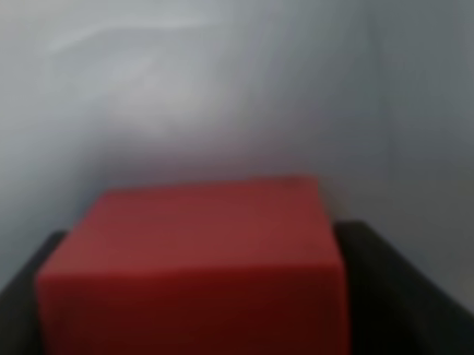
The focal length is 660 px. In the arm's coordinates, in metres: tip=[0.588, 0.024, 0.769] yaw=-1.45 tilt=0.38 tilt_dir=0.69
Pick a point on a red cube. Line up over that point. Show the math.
Red cube: pixel (189, 263)
Where the gripper would land: (194, 259)
Offset right in the picture ~ 0.003 m
Offset up in the picture ~ 0.006 m
Picture right, in the arm's axes = (cos(yaw), sin(yaw)) = (cos(-1.45), sin(-1.45)) = (0.121, -0.993)
Picture up, in the arm's axes = (-sin(yaw), cos(yaw)) = (0.993, 0.121)
Move = offset right * picture right + offset up * picture up = 0.003 * (0.121, -0.993) + 0.006 * (0.993, 0.121) = (0.006, -0.002) m
Target = tip + move = (0.588, 0.024) + (0.006, -0.002) = (0.594, 0.022) m
Length of the move = sqrt(0.006**2 + (-0.002)**2) = 0.006 m
Lined up before moving (within 0.02 m)? 0.006 < 0.02, so yes
